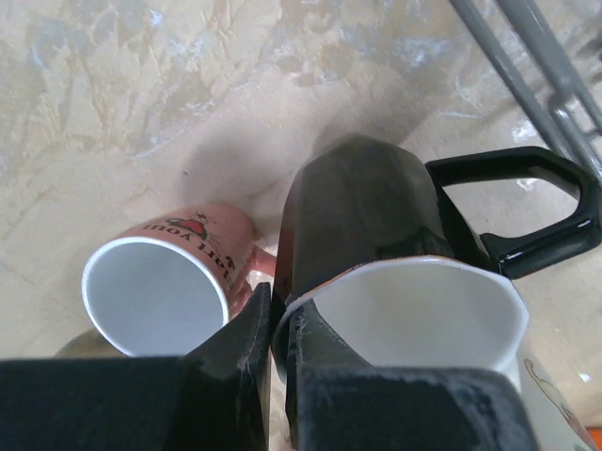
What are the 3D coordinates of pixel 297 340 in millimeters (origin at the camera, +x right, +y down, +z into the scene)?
(-2, 26, 86)

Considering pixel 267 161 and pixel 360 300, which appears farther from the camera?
pixel 267 161

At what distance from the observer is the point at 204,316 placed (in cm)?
17.1

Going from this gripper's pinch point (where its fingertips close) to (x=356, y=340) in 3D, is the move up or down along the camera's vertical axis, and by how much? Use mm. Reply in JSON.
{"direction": "down", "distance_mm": 21}

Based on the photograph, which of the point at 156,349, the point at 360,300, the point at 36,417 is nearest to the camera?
the point at 36,417

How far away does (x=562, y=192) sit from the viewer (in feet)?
0.665

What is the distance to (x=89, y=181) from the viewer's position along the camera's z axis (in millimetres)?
244

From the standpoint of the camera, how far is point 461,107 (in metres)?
0.195

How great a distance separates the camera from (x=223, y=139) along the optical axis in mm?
220

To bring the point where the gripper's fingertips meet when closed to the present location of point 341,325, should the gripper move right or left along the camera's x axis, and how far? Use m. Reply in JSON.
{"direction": "right", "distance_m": 0.023}

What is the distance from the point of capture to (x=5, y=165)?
0.816 feet

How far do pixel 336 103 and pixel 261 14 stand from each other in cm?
6.1

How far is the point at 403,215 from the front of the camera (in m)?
0.119

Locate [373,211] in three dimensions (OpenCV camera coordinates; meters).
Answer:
(0.023, -0.006, 0.123)

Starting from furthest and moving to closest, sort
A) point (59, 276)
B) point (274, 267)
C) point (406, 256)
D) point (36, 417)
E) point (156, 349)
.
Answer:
point (59, 276) > point (274, 267) > point (156, 349) > point (406, 256) > point (36, 417)

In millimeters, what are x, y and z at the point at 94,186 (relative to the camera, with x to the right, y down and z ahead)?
(-142, -28, 244)

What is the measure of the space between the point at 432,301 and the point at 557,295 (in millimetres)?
132

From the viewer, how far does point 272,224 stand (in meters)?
0.235

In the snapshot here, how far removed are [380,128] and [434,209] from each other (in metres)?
0.093

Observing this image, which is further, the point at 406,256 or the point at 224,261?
the point at 224,261

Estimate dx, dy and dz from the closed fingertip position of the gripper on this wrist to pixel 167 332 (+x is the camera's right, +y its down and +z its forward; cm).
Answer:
(-5.9, 2.6, 3.0)

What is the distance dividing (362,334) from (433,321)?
0.029 metres

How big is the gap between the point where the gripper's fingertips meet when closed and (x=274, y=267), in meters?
0.068

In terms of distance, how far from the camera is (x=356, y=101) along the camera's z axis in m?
0.201

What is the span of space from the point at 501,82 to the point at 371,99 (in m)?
0.067

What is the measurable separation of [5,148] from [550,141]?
33.8 cm
